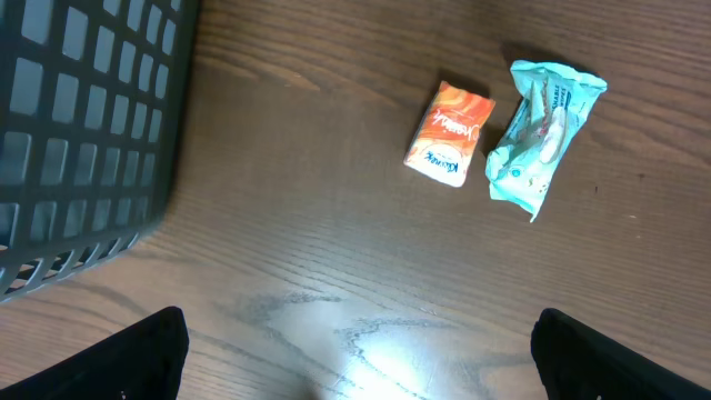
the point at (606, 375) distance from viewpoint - 6.8 centimetres
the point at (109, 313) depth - 35.4 centimetres
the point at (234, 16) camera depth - 33.6 centimetres
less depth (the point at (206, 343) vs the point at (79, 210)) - The point at (79, 210)
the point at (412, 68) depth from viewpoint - 32.1 centimetres
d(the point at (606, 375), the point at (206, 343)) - 35.3 centimetres
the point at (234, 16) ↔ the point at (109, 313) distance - 31.4 centimetres
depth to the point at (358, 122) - 32.6 centimetres
